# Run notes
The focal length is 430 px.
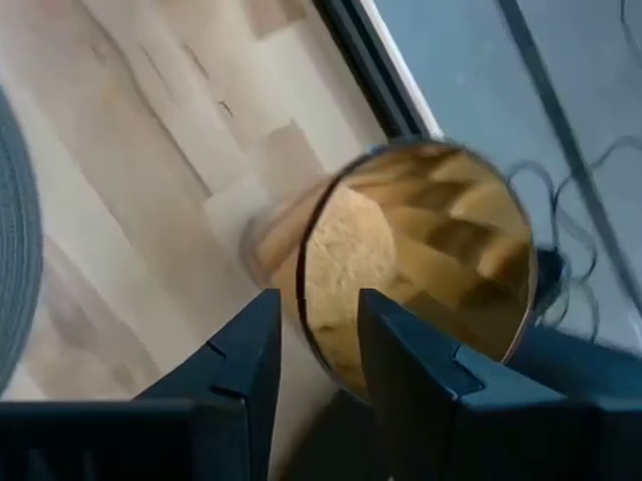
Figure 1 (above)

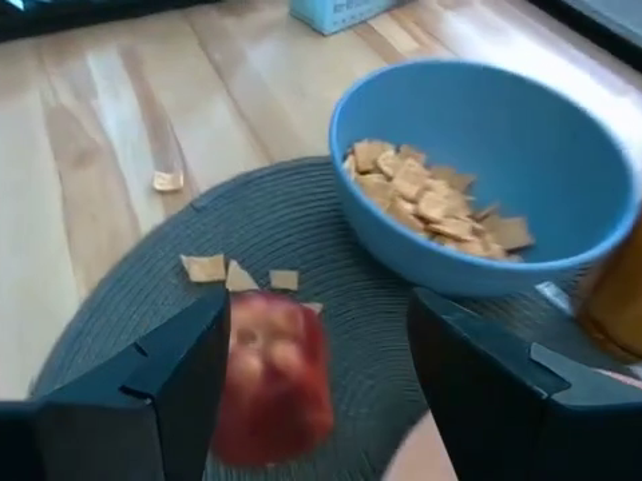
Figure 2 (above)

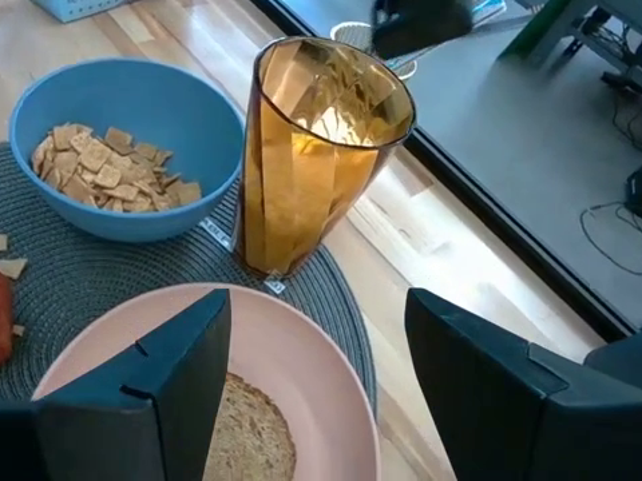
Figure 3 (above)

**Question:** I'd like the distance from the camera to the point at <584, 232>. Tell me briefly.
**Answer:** About 2.01 m from the camera.

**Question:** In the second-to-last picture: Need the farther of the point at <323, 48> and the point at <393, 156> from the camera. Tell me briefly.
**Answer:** The point at <323, 48>, by depth.

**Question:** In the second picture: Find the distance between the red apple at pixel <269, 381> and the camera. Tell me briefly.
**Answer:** The red apple at pixel <269, 381> sits about 0.14 m away.

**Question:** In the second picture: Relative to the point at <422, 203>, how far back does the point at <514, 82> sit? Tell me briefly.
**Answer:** The point at <514, 82> sits 0.04 m further back.

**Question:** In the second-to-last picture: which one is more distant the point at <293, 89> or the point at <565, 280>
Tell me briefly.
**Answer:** My answer is the point at <293, 89>.

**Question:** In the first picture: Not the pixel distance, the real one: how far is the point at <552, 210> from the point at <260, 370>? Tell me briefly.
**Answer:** Somewhere around 1.68 m.

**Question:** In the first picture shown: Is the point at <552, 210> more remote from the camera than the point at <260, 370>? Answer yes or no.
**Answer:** yes

